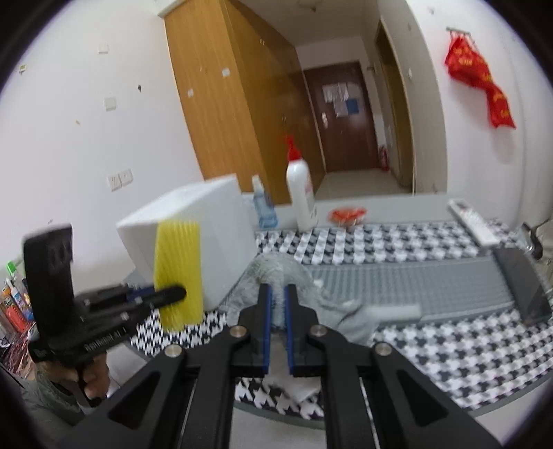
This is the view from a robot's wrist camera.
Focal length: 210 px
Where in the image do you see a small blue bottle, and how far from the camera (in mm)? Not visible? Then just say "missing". 262,204, 494 millimetres
